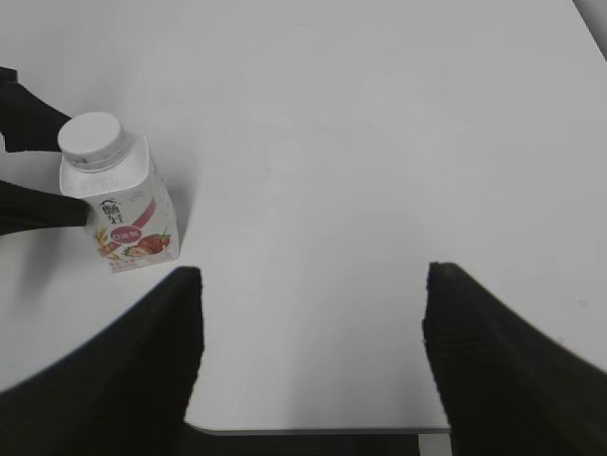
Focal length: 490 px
How far forward is the bottle located at (121, 212), measured from the fingertips along where the gripper points (cm)?
Answer:
~19.7 cm
need to line the fingers up with the bottle located at (121, 212), which way, left or right?
Answer:
Left
